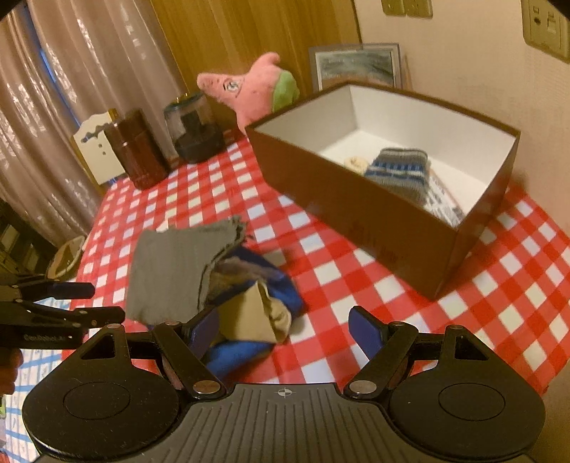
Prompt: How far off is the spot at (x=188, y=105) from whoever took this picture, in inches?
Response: 20.0

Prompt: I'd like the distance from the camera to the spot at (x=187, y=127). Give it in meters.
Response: 0.544

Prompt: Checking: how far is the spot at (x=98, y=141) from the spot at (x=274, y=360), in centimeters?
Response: 148.8

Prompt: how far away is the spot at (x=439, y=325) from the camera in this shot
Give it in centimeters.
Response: 23.6

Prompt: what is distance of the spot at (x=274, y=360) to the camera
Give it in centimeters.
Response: 26.5

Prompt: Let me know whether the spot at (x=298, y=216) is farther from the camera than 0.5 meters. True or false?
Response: false

